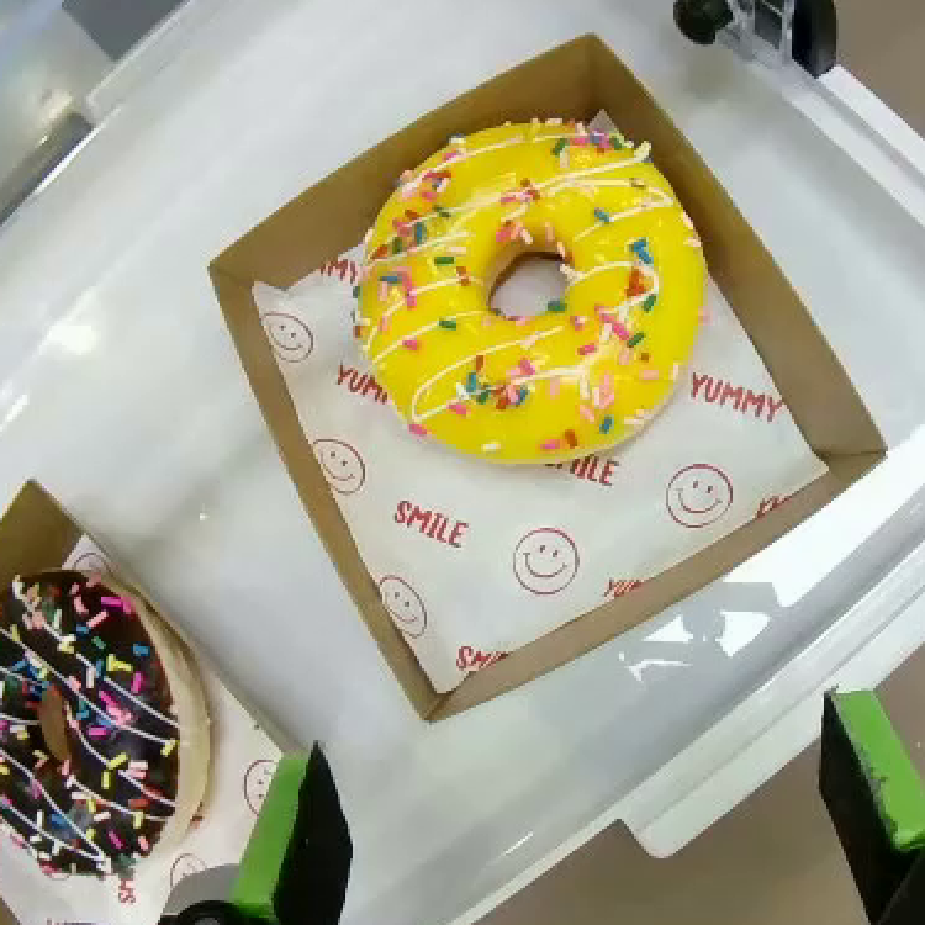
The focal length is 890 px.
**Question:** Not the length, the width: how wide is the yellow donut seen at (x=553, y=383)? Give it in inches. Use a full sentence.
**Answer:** For the yellow donut seen at (x=553, y=383), the width is 3.4 in.

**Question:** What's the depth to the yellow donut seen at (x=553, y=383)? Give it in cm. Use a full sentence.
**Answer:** The distance from the camera to the yellow donut seen at (x=553, y=383) is 21.4 cm.

